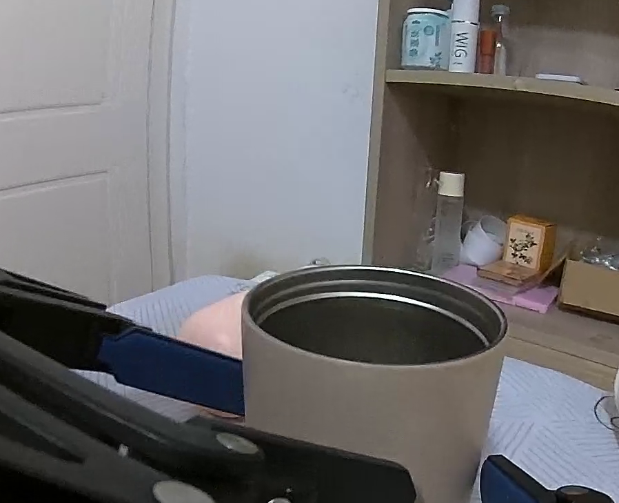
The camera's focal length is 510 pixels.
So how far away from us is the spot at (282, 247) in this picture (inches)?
Depth: 53.0 inches.
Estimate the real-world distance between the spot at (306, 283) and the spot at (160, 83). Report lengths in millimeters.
Looks like 1392 millimeters.
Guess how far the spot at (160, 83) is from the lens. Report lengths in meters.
1.384 meters or so.
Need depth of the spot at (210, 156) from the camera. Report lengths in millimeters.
1440 millimeters.
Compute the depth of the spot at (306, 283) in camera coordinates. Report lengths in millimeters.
Around 159 millimeters.
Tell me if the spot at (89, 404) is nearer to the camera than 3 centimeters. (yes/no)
No.
